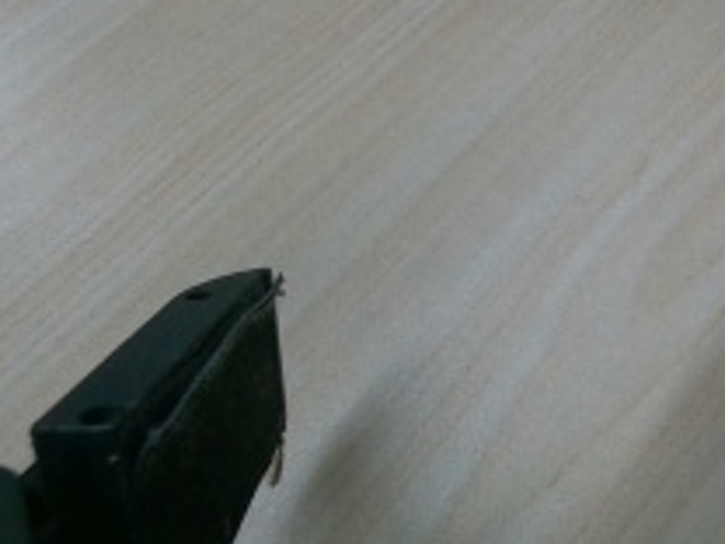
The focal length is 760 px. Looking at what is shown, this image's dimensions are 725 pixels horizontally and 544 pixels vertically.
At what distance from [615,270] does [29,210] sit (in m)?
0.107

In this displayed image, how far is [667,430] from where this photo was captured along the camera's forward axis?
106 mm

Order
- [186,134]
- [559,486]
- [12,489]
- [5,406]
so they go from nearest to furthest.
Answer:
[12,489]
[559,486]
[5,406]
[186,134]

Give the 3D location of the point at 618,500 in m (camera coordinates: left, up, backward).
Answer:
(-0.036, -0.033, -0.104)

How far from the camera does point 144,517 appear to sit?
69 millimetres

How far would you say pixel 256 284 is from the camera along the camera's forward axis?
96 mm

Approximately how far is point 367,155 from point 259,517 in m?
0.065

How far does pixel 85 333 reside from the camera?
0.137 m

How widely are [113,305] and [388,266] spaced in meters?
0.047

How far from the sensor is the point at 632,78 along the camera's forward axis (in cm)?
13.8

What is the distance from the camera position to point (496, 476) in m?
0.109

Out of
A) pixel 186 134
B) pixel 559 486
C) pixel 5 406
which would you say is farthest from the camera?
pixel 186 134

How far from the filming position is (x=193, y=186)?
0.147 metres

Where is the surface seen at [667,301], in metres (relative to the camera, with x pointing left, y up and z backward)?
(-0.049, -0.005, -0.116)

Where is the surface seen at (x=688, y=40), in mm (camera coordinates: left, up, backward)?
(-64, 46, -140)

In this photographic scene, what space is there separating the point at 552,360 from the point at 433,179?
41 mm

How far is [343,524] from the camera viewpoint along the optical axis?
11.2 cm

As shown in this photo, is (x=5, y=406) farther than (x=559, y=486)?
Yes

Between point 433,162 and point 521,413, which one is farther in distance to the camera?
point 433,162

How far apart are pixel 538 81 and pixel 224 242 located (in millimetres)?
66

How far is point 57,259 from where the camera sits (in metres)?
0.146

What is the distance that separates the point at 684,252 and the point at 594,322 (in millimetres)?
20

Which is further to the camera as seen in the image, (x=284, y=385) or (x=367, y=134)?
(x=367, y=134)
